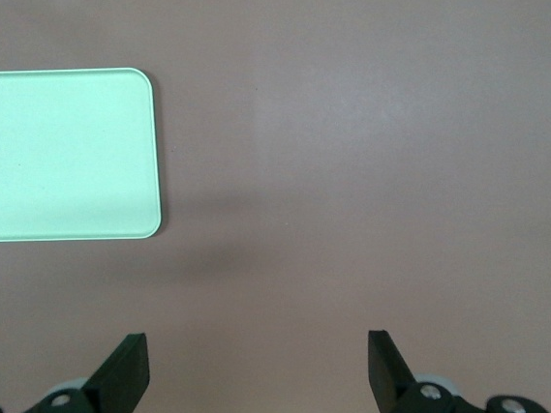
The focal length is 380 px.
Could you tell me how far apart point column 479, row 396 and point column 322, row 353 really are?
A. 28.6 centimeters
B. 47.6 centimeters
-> A.
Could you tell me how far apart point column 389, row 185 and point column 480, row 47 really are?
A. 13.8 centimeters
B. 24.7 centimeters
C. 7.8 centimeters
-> B.
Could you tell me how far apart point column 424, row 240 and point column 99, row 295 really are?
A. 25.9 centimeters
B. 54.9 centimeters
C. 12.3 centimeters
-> B.
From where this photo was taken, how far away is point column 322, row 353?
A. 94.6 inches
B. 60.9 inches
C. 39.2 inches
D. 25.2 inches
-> D.
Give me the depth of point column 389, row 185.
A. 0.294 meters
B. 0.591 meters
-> B.
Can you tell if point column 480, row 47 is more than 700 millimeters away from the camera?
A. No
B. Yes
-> A.
